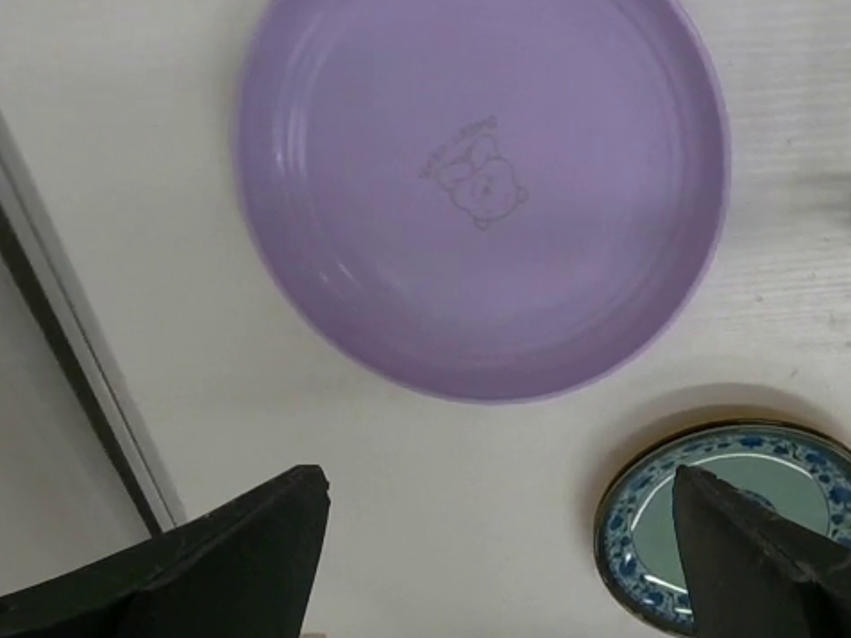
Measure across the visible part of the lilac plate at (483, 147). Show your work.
Real size ≈ 20.4 cm
Edges: (240, 183), (726, 183)
Size in the image = 726 - 240 = 486 px
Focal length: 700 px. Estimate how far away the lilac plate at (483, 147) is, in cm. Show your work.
Distance = focal length · real size / size in the image = 700 · 20.4 / 486 = 29.4 cm
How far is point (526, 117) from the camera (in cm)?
28.7
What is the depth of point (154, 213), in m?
0.324
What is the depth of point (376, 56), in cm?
27.9
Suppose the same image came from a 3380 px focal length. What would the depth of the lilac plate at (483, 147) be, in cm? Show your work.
Distance = focal length · real size / size in the image = 3380 · 20.4 / 486 = 141.9 cm
